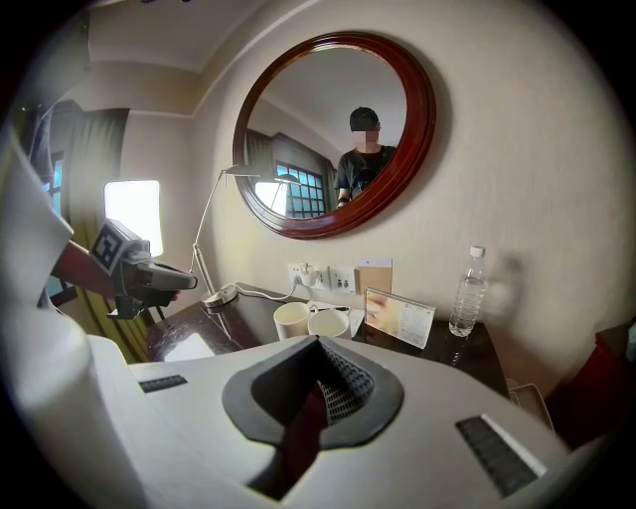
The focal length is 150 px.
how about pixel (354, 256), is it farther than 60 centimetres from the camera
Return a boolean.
False

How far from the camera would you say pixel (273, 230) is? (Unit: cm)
55.3 centimetres.

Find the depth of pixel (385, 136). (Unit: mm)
299 millimetres.

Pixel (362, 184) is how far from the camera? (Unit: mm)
360 millimetres.

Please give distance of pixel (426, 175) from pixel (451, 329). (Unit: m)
0.385 metres.

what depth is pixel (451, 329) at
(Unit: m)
0.284 metres.

